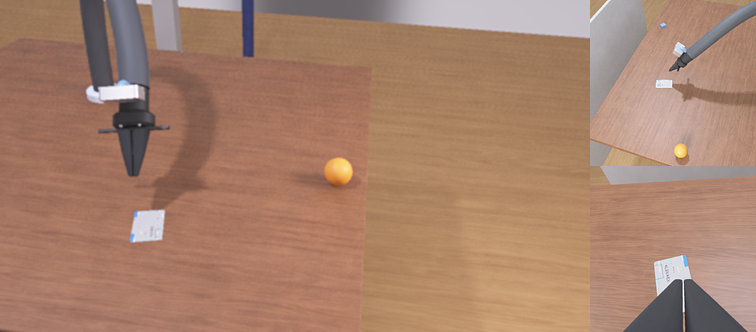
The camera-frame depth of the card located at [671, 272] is two hundred twenty-eight millimetres.
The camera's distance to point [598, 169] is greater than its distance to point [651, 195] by two thousand fifty-five millimetres.
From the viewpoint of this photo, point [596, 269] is two hundred fifty-eight millimetres away.
